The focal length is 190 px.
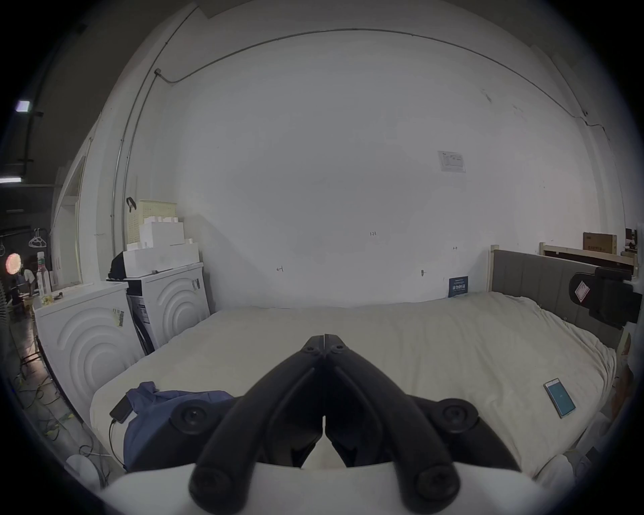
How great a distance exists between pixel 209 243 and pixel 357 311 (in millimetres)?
1213

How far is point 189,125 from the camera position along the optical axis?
1259 millimetres

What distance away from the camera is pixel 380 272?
1220mm

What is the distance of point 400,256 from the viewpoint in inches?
47.06

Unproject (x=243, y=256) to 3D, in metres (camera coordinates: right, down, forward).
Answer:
(-0.573, -0.009, 1.321)

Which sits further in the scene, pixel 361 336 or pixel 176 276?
pixel 176 276

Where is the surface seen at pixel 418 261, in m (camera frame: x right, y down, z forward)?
(0.652, 0.021, 1.184)

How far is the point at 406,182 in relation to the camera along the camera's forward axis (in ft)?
3.729

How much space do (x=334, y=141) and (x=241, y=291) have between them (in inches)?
50.32

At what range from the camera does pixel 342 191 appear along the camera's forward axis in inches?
47.14

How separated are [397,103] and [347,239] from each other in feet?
3.753

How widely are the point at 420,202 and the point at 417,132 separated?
0.533 m

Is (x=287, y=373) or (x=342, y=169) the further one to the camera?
(x=342, y=169)

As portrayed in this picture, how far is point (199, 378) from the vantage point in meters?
0.497

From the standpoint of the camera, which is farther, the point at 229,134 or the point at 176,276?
the point at 229,134

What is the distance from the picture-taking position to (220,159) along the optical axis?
126.6 cm

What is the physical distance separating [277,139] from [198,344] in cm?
139.1

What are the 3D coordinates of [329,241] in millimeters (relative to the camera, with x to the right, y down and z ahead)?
(46, -111, 1241)

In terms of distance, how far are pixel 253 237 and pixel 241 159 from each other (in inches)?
24.51

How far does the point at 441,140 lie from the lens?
3.468 feet

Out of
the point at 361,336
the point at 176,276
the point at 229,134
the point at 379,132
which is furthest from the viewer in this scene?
the point at 229,134

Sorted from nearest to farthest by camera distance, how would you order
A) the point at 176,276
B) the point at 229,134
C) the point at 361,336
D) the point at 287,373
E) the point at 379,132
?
the point at 287,373 < the point at 361,336 < the point at 176,276 < the point at 379,132 < the point at 229,134

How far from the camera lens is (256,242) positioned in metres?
1.299
